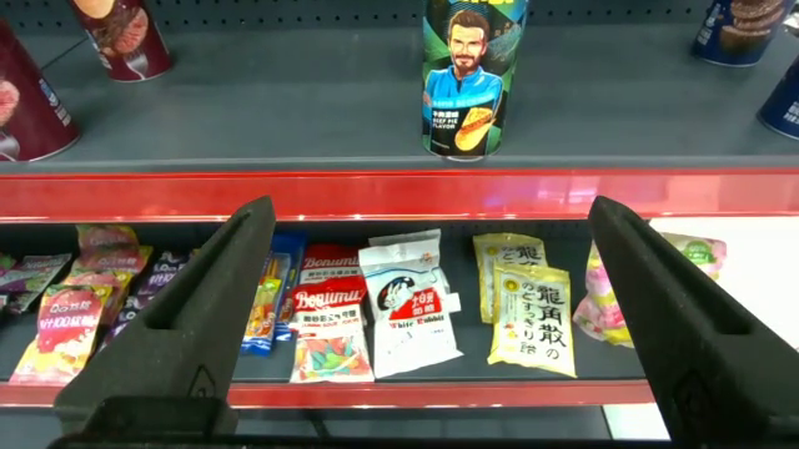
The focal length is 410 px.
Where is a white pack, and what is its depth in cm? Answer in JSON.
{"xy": [415, 336], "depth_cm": 65.9}
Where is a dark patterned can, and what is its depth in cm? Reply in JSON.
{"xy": [38, 125], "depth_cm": 32.6}
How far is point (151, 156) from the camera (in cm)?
33.8
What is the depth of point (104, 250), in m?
0.808
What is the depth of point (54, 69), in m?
0.475
